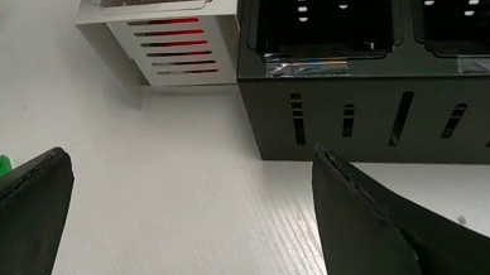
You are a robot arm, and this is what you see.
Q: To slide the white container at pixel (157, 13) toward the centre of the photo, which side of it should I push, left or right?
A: left
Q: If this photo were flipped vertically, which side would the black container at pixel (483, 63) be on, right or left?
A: right
